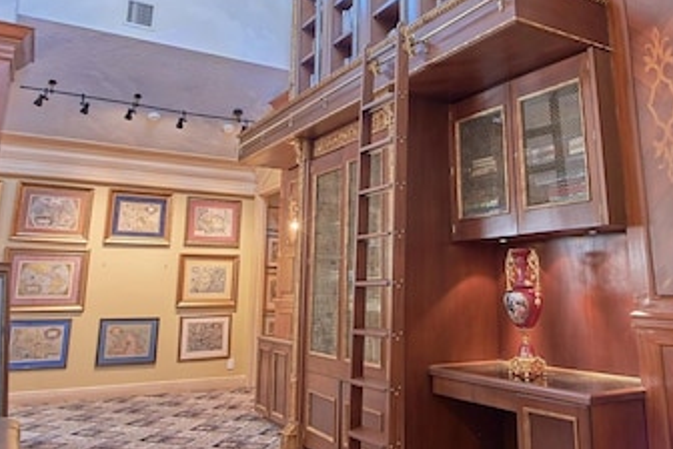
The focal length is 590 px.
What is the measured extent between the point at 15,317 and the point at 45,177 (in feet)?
4.70

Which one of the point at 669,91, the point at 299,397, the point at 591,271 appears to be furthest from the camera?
the point at 299,397

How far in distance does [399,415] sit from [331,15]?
129 inches

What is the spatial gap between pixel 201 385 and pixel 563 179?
18.2 feet

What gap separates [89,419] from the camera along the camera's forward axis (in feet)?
18.2

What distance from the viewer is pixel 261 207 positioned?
24.5 feet

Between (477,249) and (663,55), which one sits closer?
(663,55)

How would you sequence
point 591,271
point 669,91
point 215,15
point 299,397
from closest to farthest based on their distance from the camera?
point 669,91 < point 591,271 < point 299,397 < point 215,15

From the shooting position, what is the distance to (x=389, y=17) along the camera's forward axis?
4086 millimetres

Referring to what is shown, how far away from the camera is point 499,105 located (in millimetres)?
2954

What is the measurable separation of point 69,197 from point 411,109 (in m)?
4.75

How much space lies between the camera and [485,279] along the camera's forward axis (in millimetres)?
3318

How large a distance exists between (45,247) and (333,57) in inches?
150

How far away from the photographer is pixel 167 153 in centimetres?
697

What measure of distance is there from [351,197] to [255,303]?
370cm

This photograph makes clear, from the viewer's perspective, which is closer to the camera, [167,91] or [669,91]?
[669,91]

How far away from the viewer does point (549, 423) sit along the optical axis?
7.81 feet

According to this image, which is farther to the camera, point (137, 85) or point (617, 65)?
point (137, 85)

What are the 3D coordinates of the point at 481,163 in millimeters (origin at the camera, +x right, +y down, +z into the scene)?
(790, -337, 3083)

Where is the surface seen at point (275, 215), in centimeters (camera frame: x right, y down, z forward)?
(-74, -15, 746)

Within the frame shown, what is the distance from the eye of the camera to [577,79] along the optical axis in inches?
99.4

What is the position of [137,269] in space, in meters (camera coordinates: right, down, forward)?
(-2.19, 0.45, 6.85)

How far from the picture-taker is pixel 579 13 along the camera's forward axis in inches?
94.8
